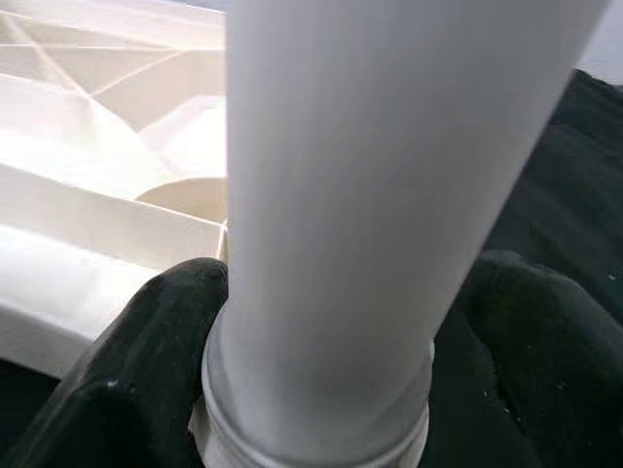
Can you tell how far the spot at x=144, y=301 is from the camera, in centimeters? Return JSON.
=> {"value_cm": 6.6}
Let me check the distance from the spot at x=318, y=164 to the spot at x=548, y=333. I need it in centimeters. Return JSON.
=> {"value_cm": 5.0}
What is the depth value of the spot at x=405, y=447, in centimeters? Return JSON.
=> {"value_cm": 6.5}
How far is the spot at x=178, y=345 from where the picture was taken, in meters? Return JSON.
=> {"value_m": 0.063}
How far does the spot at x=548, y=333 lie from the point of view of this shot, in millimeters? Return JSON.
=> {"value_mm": 66}
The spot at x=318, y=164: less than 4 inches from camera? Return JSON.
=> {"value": true}
